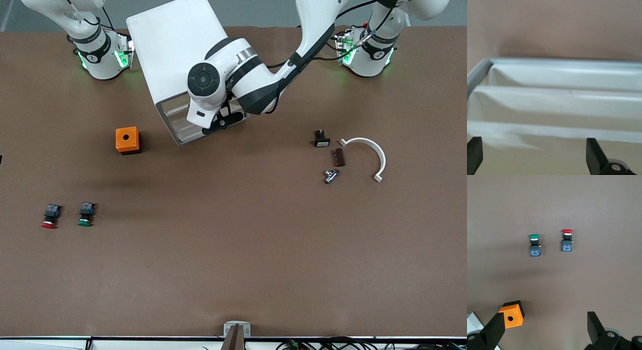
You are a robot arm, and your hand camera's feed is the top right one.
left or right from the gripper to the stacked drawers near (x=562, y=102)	Right.
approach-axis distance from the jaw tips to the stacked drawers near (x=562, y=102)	6.5 cm.
